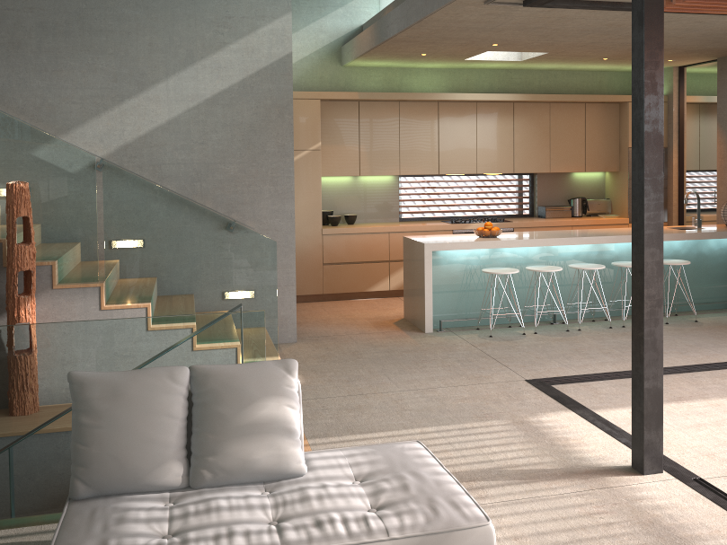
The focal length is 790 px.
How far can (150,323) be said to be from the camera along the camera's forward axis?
4.03m

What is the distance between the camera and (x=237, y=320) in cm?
412

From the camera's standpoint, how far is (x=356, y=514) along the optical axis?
3.13 meters

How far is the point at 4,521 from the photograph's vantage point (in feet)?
13.2

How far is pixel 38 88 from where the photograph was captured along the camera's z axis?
22.7 feet

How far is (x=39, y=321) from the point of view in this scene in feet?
19.2

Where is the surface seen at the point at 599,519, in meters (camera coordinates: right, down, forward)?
(1.14, 1.18, 3.93)

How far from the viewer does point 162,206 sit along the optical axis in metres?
6.01

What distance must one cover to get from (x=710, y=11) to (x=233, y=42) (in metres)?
4.12

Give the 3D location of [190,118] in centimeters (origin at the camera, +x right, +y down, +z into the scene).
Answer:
(-158, -142, 724)

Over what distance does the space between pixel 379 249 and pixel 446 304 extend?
6.33ft

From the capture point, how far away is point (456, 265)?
26.8ft

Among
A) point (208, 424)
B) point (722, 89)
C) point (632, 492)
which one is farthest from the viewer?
point (722, 89)

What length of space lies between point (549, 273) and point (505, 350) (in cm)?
125

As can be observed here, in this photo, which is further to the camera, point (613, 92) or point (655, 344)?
point (613, 92)

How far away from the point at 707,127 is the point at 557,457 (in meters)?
7.93

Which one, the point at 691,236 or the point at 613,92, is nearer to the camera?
the point at 691,236

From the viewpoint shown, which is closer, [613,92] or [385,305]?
[385,305]

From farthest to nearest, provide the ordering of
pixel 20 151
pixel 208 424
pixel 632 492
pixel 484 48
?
1. pixel 484 48
2. pixel 20 151
3. pixel 632 492
4. pixel 208 424

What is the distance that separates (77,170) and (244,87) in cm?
201

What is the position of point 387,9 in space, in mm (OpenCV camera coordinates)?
(274, -3010, 8842)

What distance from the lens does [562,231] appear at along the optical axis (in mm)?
8947

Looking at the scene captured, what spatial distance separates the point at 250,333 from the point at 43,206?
2.56m
